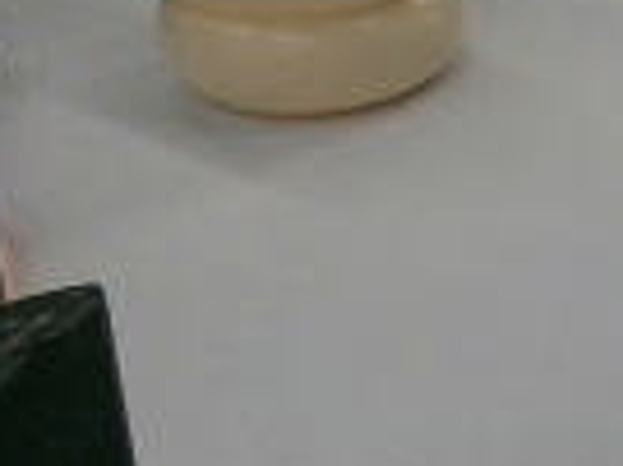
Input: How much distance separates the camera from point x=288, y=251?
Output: About 268mm from the camera.
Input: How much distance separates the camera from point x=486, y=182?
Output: About 286mm from the camera.
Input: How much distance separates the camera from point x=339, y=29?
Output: About 321mm from the camera.
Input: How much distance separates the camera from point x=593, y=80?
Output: About 338mm from the camera.
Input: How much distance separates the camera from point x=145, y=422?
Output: About 218mm from the camera.
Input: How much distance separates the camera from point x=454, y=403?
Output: About 206mm from the camera.
